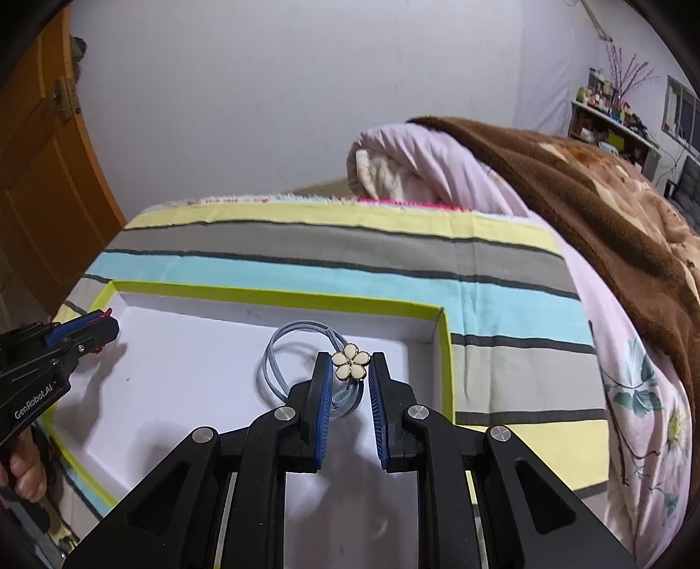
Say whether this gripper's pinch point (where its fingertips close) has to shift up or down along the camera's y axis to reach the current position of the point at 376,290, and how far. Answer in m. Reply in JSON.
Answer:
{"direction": "up", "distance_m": 0.039}

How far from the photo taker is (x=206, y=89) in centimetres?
71.2

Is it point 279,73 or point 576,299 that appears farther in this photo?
point 279,73

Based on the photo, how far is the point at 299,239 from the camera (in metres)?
0.232

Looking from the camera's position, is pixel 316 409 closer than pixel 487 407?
Yes

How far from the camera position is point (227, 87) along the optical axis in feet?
2.420

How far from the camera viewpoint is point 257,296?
0.156 m

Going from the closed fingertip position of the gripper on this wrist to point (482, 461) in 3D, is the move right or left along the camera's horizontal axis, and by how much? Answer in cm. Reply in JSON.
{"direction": "right", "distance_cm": 3.9}

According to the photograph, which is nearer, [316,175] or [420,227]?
[420,227]

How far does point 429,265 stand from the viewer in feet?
0.653

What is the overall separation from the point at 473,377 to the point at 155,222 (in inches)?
16.06

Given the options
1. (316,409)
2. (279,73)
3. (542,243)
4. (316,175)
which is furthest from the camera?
(316,175)

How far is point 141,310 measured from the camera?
0.191 m

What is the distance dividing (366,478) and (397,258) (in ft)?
0.513

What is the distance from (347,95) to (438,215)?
100.2cm

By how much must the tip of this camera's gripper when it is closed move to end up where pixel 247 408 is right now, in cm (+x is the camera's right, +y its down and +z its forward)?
(-5.8, 2.8, 0.7)

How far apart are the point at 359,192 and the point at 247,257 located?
400 millimetres

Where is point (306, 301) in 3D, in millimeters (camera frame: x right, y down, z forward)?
(-23, 4, 152)

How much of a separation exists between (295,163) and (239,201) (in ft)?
3.005

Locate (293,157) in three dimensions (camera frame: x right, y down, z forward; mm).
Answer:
(-236, -595, 1055)

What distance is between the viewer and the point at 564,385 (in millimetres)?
121

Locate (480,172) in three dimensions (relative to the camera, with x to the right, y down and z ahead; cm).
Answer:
(19.7, -18.0, 33.5)

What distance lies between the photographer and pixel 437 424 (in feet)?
0.230

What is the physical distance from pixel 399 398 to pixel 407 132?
488mm

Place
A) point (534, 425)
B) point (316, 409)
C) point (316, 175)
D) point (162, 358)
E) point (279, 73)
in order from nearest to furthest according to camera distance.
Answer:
point (316, 409), point (534, 425), point (162, 358), point (279, 73), point (316, 175)

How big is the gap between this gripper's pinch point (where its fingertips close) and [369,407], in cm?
2.6

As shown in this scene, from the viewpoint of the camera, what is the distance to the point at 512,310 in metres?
0.162
